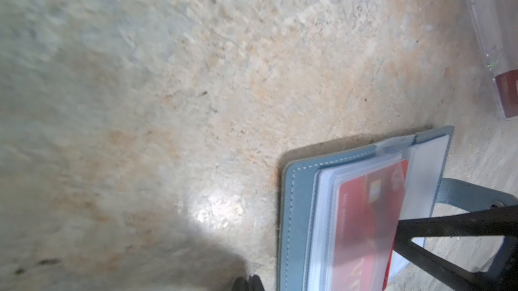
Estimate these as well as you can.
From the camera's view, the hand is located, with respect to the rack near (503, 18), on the left.
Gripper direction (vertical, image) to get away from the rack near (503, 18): down.
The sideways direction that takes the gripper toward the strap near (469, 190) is right.
